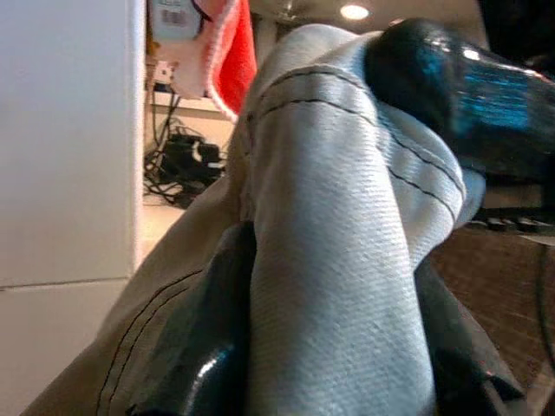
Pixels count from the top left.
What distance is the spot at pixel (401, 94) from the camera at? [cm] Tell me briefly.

Looking through the camera, the spot at pixel (401, 94) is about 7.0cm away.

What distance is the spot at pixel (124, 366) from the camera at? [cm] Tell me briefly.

Looking through the camera, the spot at pixel (124, 366) is about 9.6cm away.

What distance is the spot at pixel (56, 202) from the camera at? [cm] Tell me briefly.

Looking through the camera, the spot at pixel (56, 202) is about 28.7cm away.

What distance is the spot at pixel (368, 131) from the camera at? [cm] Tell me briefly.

Looking through the camera, the spot at pixel (368, 131) is about 6.4cm away.

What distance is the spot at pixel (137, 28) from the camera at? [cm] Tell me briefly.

Looking through the camera, the spot at pixel (137, 28) is about 28.4cm away.

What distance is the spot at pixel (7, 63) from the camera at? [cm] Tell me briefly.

Looking through the camera, the spot at pixel (7, 63) is about 24.7cm away.

